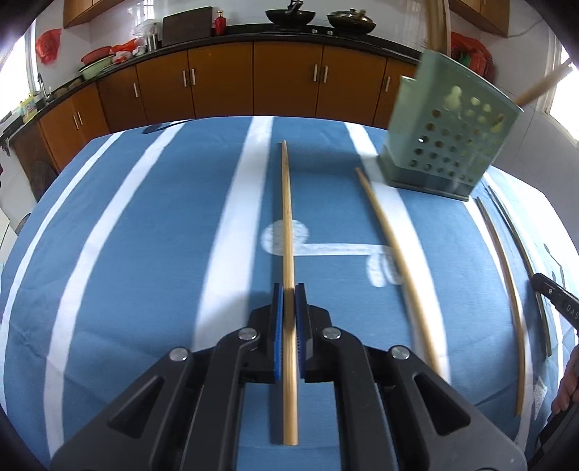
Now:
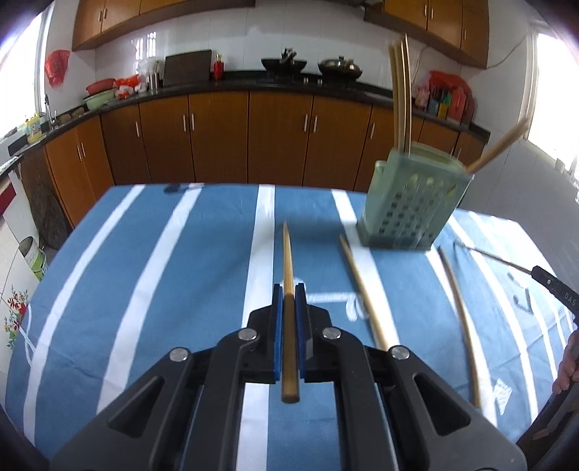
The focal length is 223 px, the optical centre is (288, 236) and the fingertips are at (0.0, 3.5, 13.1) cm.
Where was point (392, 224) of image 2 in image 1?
[427, 154]
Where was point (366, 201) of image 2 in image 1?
[389, 132]
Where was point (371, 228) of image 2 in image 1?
[398, 159]
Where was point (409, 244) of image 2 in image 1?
[446, 187]
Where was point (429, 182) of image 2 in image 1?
[473, 102]
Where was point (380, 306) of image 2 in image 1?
[415, 264]
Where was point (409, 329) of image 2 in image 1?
[454, 302]
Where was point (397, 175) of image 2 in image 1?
[435, 82]
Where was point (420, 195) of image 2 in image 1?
[463, 118]
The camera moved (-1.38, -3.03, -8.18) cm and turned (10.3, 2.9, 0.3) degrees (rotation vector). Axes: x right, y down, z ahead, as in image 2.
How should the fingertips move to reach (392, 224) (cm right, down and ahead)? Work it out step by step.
In image 1: (427, 154)
Lens distortion: too large to triangulate
Estimated depth ≈ 27.6 cm
Right of the camera ≈ 14.0 cm
Down from the camera ≈ -1.7 cm
Offset = (right, down, depth) − fingertips = (14.0, -1.7, 27.6) − (0.0, 3.5, 13.1) = (14.0, -5.2, 14.5) cm
Would the fingertips close on that exact spot? no
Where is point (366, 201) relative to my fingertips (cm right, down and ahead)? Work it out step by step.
In image 1: (389, 132)
Lens distortion: too large to triangulate
Estimated depth ≈ 30.1 cm
Right of the camera ≈ 11.1 cm
Down from the camera ≈ -5.0 cm
Offset = (right, down, depth) − fingertips = (11.1, -5.0, 30.1) − (0.0, 3.5, 13.1) = (11.1, -8.5, 17.0) cm
Would the fingertips close on that exact spot? no
